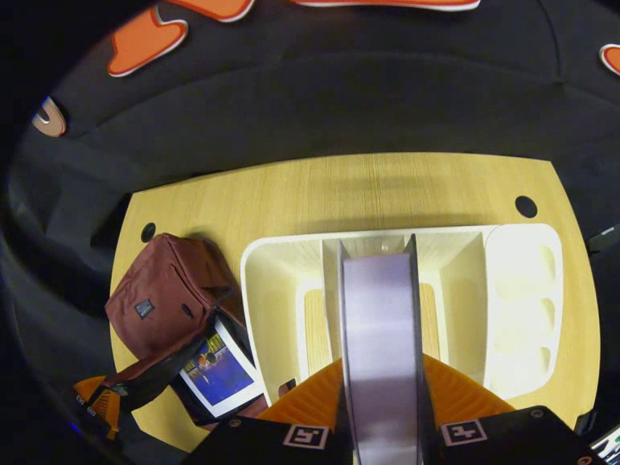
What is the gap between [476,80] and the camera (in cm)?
20.8

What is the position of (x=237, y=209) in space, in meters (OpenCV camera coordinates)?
(-0.151, -0.054, 0.520)

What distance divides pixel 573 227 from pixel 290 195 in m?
0.600

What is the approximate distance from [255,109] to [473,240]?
32.6 cm

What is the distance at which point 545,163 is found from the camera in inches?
15.69

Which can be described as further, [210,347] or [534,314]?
[210,347]

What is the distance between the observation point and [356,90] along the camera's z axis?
267 mm

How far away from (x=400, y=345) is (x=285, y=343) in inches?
11.44

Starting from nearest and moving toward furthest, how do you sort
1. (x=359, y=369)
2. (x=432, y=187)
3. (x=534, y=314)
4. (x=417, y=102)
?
(x=359, y=369), (x=534, y=314), (x=417, y=102), (x=432, y=187)

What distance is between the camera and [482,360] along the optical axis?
198 mm

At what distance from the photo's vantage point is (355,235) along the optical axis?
24.0 centimetres

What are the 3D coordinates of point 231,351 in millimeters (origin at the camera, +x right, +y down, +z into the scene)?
(-133, 202, 354)

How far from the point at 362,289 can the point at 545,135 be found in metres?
0.475

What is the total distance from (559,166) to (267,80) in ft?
2.113

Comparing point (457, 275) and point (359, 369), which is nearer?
point (359, 369)

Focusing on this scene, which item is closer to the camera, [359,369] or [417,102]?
[359,369]

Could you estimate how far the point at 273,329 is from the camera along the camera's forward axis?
12.23 inches

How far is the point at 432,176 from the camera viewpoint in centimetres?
45.5

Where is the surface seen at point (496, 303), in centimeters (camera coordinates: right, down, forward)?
(18.3, 8.0, 20.0)

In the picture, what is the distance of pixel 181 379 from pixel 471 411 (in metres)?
0.472

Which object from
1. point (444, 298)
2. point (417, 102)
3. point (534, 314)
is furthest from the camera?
point (444, 298)

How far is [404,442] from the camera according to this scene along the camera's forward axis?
2.68 inches

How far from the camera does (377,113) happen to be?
1.037 ft
